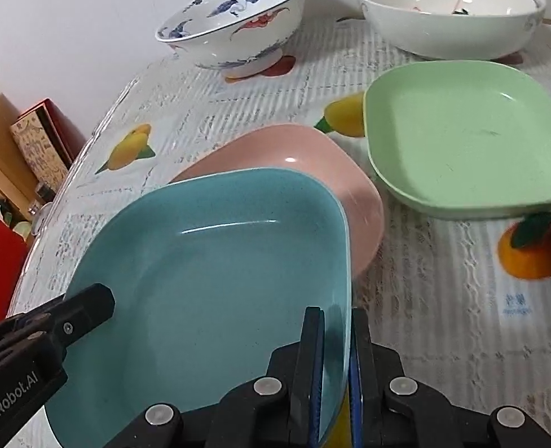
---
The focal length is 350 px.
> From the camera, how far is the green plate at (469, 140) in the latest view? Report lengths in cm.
21.7 centimetres
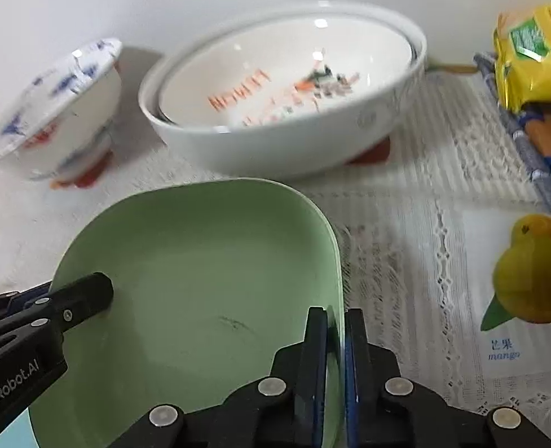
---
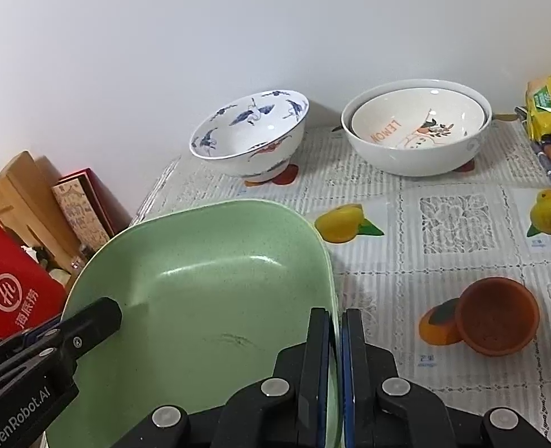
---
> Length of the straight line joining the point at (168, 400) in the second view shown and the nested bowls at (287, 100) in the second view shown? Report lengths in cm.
22.6 centimetres
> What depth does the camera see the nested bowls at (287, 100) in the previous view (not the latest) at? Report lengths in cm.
26.6 centimetres
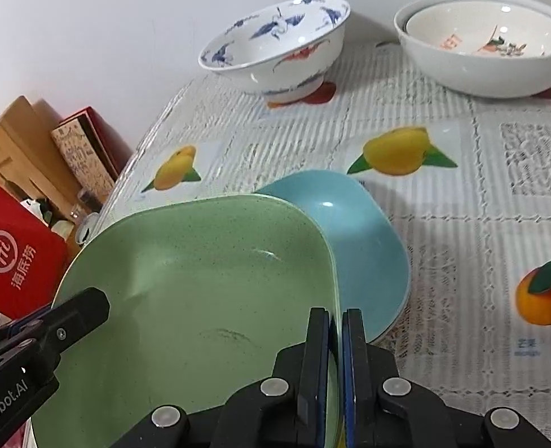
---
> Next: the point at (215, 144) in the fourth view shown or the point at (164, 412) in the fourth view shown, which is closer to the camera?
the point at (164, 412) in the fourth view shown
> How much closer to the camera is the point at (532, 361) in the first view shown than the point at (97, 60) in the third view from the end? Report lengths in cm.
19.1 centimetres
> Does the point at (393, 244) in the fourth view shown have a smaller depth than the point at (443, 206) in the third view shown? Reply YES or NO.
YES
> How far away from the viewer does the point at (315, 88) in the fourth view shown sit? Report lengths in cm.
38.0 centimetres
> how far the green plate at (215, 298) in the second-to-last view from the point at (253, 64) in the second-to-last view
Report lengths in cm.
46.1 centimetres
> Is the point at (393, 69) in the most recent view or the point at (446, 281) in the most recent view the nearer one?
the point at (446, 281) in the most recent view
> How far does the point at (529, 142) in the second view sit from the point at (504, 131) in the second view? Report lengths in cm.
2.4 centimetres
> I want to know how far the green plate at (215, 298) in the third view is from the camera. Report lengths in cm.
17.0 centimetres
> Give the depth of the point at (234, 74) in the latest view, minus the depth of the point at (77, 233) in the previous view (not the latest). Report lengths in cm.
-54.2 centimetres
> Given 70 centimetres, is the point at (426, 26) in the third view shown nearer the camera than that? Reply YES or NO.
YES
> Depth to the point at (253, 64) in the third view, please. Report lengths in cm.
52.5 centimetres
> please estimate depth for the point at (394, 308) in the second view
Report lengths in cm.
15.7 centimetres
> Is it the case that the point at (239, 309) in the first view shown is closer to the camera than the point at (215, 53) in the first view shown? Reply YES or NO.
YES
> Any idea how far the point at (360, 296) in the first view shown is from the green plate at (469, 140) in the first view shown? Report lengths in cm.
14.2 centimetres
